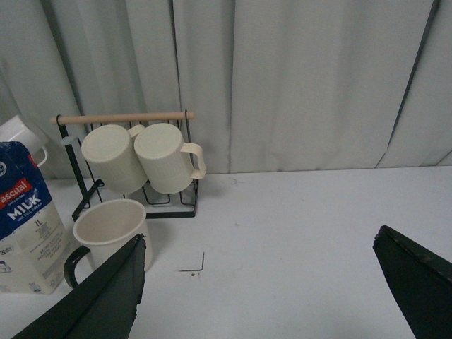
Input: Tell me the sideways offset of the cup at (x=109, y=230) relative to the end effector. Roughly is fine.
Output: 19 cm to the left
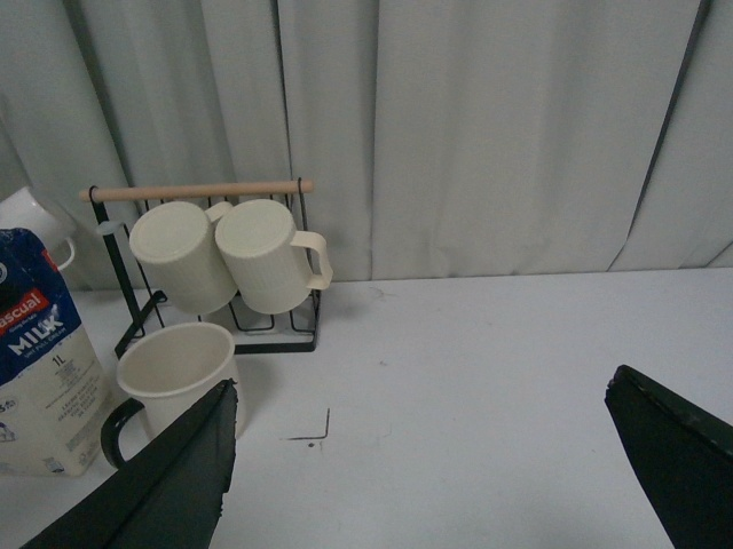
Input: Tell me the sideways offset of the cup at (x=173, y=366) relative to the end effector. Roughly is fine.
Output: 19 cm to the left
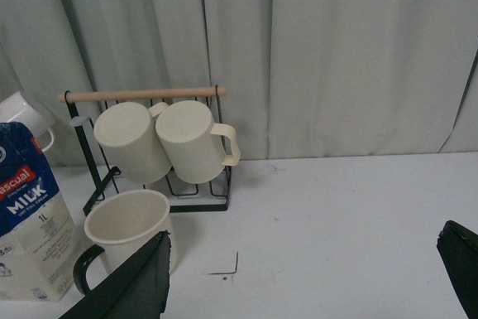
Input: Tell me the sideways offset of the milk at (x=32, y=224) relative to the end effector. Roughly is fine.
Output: 25 cm to the left
